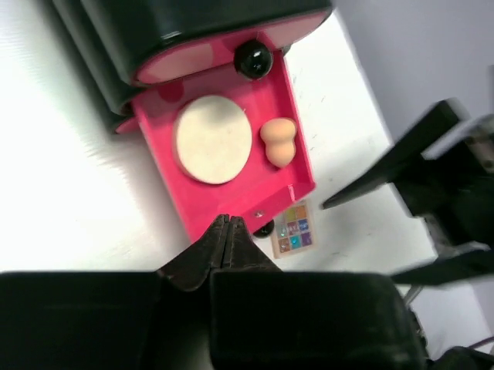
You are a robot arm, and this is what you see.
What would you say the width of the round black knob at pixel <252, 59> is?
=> Around 2.9 centimetres, I'd say.
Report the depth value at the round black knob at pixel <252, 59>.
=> 22.6 centimetres, roughly.
